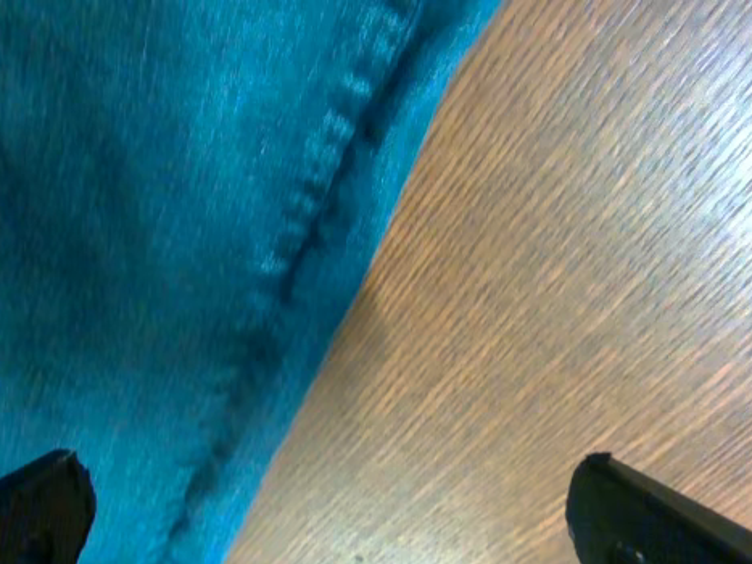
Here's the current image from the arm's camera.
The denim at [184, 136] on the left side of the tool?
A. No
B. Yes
B. Yes
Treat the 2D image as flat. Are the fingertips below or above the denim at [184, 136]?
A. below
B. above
A. below
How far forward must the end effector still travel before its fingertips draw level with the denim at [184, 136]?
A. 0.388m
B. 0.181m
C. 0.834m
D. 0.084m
D. 0.084m
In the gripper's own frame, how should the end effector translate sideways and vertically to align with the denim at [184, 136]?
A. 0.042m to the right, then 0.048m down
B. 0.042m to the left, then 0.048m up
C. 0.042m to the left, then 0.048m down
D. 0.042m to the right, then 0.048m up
B. 0.042m to the left, then 0.048m up
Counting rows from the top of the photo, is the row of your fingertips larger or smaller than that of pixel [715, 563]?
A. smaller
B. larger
A. smaller
